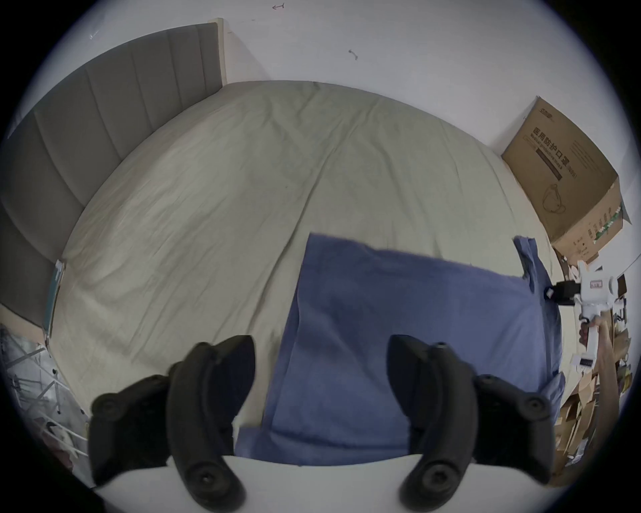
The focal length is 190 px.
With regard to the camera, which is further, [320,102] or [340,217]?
[320,102]

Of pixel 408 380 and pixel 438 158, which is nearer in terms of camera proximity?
pixel 408 380

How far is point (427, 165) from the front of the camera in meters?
0.332

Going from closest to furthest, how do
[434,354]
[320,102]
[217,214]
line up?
[434,354]
[217,214]
[320,102]

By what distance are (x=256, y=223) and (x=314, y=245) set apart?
7.4 cm

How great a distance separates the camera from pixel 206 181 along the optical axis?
24.1cm

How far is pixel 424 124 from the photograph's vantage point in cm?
48.4

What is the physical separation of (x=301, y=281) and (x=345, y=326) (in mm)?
62

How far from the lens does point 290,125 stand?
339 mm

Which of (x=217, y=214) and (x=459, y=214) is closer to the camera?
(x=217, y=214)

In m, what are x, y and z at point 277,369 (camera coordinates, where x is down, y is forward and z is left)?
(0.099, 0.147, 0.039)

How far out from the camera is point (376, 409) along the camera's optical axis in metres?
0.135

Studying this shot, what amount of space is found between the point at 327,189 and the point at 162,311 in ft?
0.839

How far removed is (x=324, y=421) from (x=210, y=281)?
6.91 inches

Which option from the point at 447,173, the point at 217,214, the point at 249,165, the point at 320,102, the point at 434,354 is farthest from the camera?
the point at 320,102

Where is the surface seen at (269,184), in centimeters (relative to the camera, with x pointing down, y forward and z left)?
(-10.1, 24.7, 7.1)

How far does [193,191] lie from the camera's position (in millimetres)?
231

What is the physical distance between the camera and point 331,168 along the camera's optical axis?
276mm

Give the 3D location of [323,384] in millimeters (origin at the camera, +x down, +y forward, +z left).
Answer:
(113, 144, -2)

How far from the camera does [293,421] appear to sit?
124 millimetres

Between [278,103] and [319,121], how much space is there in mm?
171

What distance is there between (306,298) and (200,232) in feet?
0.498

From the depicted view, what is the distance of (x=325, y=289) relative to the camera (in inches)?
7.38
